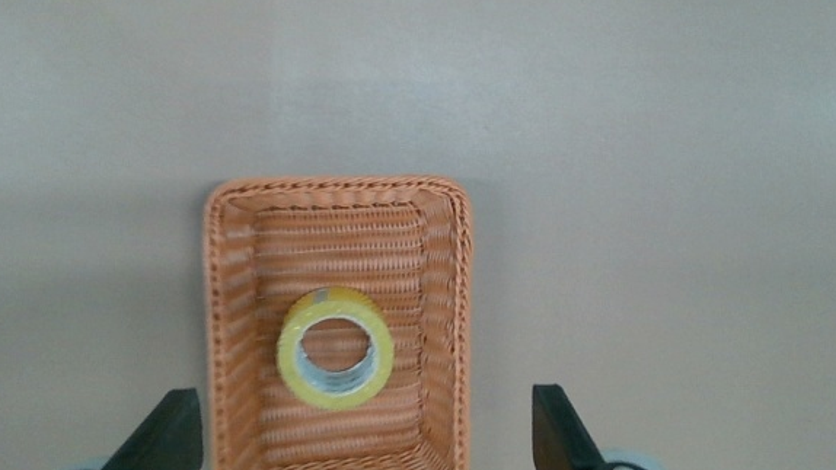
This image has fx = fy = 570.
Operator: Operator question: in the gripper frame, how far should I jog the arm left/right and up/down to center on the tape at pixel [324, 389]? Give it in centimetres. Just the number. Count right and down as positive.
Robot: (-6.4, 17.8)
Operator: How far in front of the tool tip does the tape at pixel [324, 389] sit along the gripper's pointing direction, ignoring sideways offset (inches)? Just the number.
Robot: 14.6
